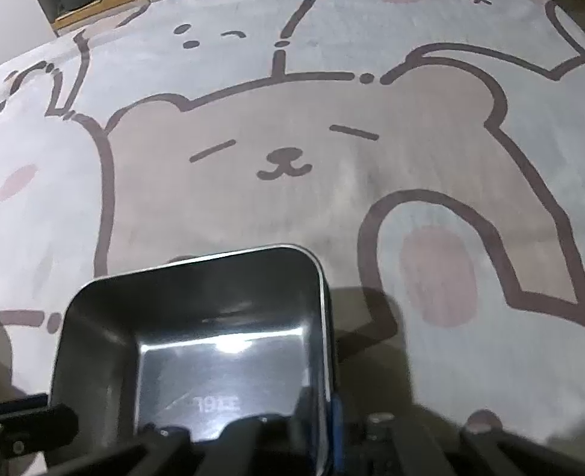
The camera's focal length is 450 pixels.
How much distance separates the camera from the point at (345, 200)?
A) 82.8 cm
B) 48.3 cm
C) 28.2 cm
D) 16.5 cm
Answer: C
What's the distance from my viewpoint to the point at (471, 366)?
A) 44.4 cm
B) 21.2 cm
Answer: B
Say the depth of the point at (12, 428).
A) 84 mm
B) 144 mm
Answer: B
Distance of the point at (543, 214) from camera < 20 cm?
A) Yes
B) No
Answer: B
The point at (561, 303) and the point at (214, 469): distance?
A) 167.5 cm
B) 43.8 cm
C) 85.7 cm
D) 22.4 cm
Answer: D
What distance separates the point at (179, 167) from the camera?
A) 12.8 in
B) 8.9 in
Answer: A
